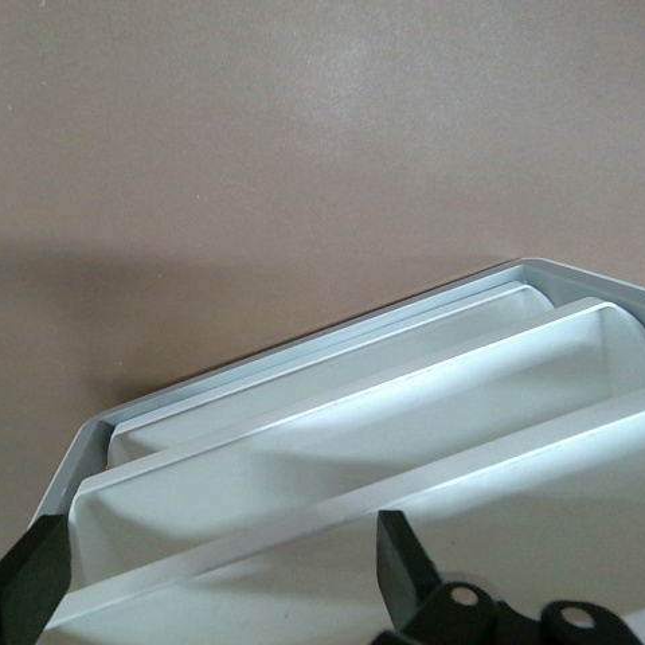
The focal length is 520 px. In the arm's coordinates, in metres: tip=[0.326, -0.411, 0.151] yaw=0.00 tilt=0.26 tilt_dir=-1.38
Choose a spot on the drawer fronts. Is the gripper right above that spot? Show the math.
Drawer fronts: at (362, 457)
Going straight down, the gripper lands at: (225, 344)
Offset right in the picture ≈ 0.063 m
Offset up in the picture ≈ -0.024 m
Picture right, in the arm's axes = (cos(yaw), sin(yaw)) = (cos(0.00), sin(0.00)) = (1.000, 0.000)
Picture up, in the arm's axes = (-sin(yaw), cos(yaw)) = (0.000, 1.000)
Move = offset right * picture right + offset up * picture up = 0.063 * (1.000, 0.000) + (-0.024) * (0.000, 1.000) = (0.063, -0.024) m
Goal = tip + move = (0.326, -0.411) + (0.063, -0.024) = (0.389, -0.435) m
Distance to move = sqrt(0.063^2 + (-0.024)^2) = 0.067 m
Lined up (within 0.02 m)? 0.067 >= 0.02, so no
